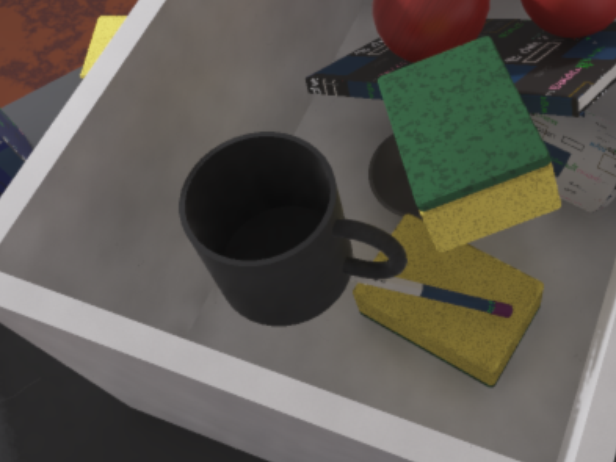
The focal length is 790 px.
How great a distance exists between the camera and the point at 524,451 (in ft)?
1.664

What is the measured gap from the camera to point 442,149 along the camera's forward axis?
1.277ft

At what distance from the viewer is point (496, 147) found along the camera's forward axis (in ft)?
1.234

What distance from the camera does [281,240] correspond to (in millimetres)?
477

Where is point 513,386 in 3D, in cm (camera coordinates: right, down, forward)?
(13.9, 10.6, 52.7)

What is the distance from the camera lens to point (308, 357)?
56.6cm

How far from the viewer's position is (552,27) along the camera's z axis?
495 millimetres

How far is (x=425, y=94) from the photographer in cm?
41.9

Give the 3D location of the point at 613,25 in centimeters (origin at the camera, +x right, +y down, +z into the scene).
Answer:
(21.0, -14.2, 51.9)

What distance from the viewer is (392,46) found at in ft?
1.658
